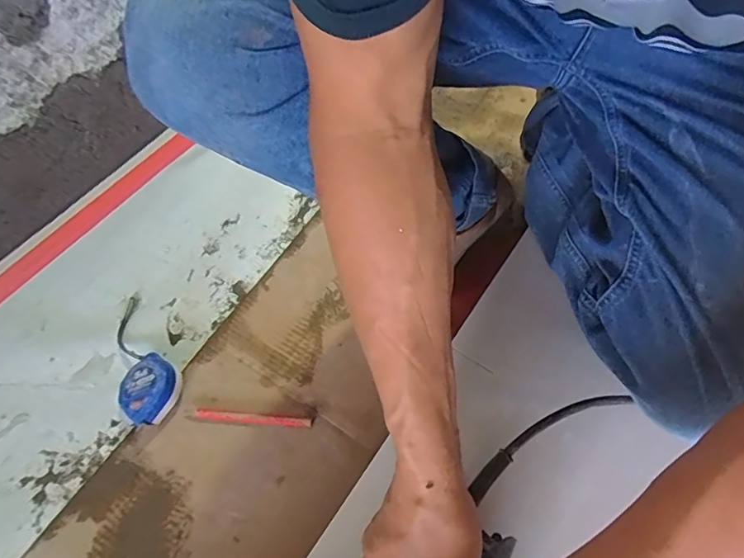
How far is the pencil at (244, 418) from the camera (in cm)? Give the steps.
Opposite edges: (192, 414), (312, 423)
Physical size parallel to the image plane ~ 13.2 cm
Size in pixels = sqrt((312 - 192)**2 + (423 - 414)**2) = 120 px
Focal length ~ 500 px
Distance = focal length * physical size / size in pixels = 500 * 13.2 / 120 = 55.0 cm
